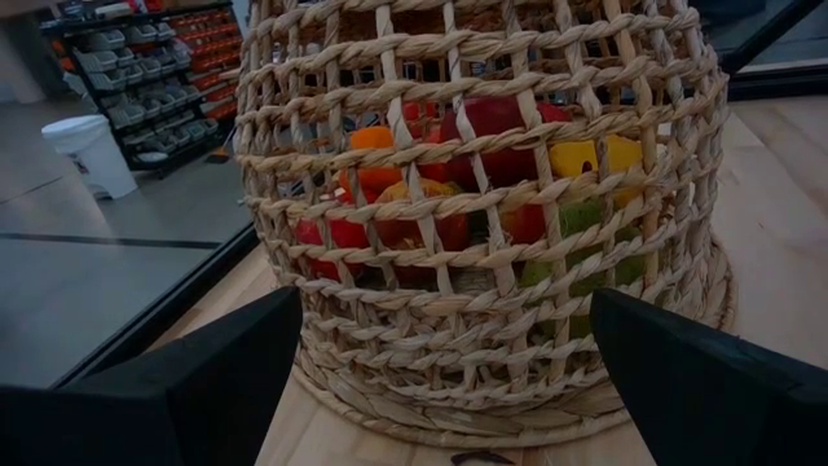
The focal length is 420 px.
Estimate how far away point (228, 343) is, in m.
0.072
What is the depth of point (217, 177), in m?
3.795
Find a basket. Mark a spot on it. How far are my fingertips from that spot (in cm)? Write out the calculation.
Where the fingertips would meet: pixel (456, 310), depth ≈ 11.0 cm
Basket: pixel (449, 356), depth ≈ 20.5 cm
Ahead = object depth - fingertip depth = 20.5 - 11.0 = 9.5 cm
Right of the fingertips ≈ 0.6 cm
Down from the fingertips ≈ 3.9 cm
Distance = √(ahead² + right² + down²) = √(9.5² + 0.6² + 3.9²) = 10.3 cm
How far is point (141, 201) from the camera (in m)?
3.601
